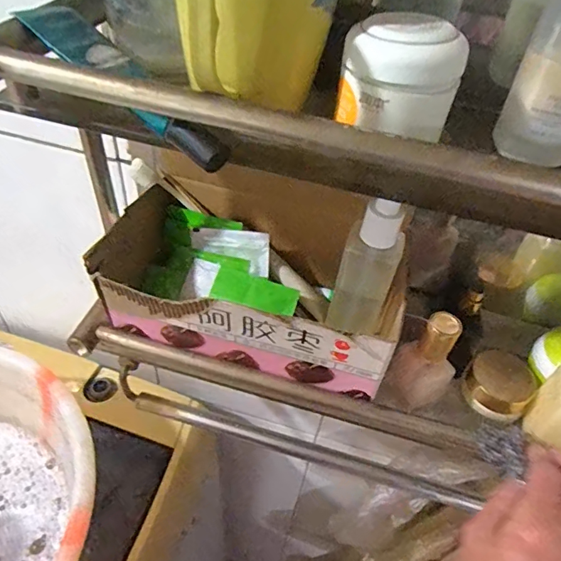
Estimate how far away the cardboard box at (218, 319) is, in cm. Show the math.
Endpoints: (90, 247), (399, 335)
Real size ≈ 27.1 cm
Apparent size = √((399 − 90)² + (335 − 247)²) = 321 px
Focal length ≈ 470 px
Depth = focal length × real size / apparent size = 470 × 27.1 / 321 = 39.7 cm
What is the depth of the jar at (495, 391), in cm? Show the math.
Endpoints: (467, 369), (531, 401)
Real size ≈ 6.1 cm
Apparent size = √((531 − 467)² + (401 − 369)²) = 72 px
Depth = focal length × real size / apparent size = 470 × 6.1 / 72 = 39.8 cm
